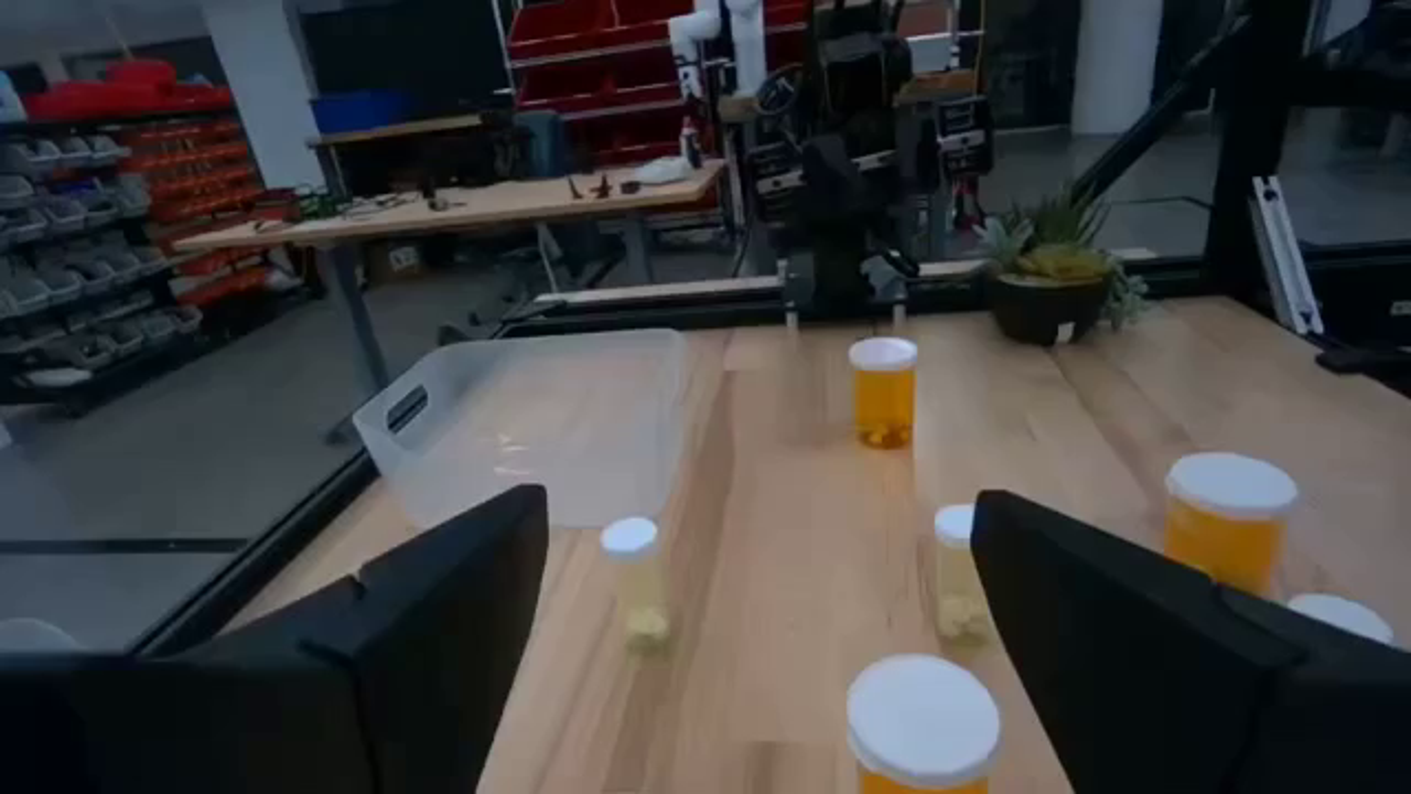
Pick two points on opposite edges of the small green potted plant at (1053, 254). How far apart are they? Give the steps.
Real size ≈ 12.2 cm
Opposite edges: (1037, 203), (1079, 335)
Apparent size = √((1079 − 1037)² + (335 − 203)²) = 139 px
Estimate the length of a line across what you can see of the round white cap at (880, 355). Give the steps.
Real size ≈ 4.3 cm
Opposite edges: (849, 355), (916, 355)
Apparent size = 916 − 849 = 67 px
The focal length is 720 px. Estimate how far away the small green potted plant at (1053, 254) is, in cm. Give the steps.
Depth = focal length × real size ÷ apparent size = 720 × 12.2 ÷ 139 = 63.2 cm
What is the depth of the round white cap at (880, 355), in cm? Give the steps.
Depth = focal length × real size ÷ apparent size = 720 × 4.3 ÷ 67 = 46.2 cm
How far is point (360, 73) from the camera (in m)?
3.85
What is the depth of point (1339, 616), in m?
0.24
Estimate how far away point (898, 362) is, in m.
0.46
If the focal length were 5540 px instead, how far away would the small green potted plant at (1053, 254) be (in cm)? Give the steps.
Depth = focal length × real size ÷ apparent size = 5540 × 12.2 ÷ 139 = 486.2 cm
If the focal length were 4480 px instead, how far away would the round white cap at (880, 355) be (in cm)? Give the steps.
Depth = focal length × real size ÷ apparent size = 4480 × 4.3 ÷ 67 = 287.5 cm
